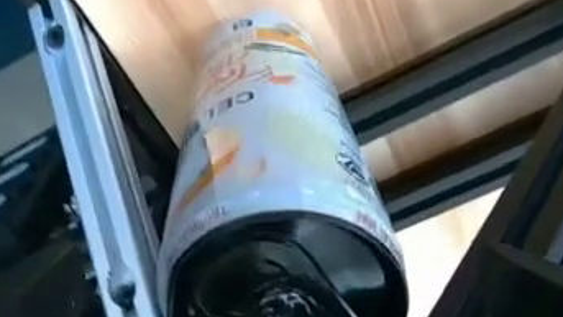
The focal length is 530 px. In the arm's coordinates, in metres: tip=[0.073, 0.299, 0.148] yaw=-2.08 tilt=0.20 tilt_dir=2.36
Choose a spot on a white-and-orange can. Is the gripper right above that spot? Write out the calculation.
White-and-orange can: at (266, 188)
Spot straight below the gripper: (294, 258)
Error right in the image ≈ -0.007 m
Error up in the image ≈ 0.012 m
Image right, in the arm's axes = (cos(yaw), sin(yaw)) = (cos(-2.08), sin(-2.08)) = (-0.487, -0.873)
Image up, in the arm's axes = (-sin(yaw), cos(yaw)) = (0.873, -0.487)
Move = error right × image right + error up × image up = -0.007 × (-0.487, -0.873) + 0.012 × (0.873, -0.487) = (0.014, 0.000) m
Goal = tip + move = (0.073, 0.299) + (0.014, 0.000) = (0.087, 0.299) m
Distance to move = √(0.014² + 0.000²) = 0.014 m
Lined up (within 0.02 m)? 0.014 < 0.02, so yes
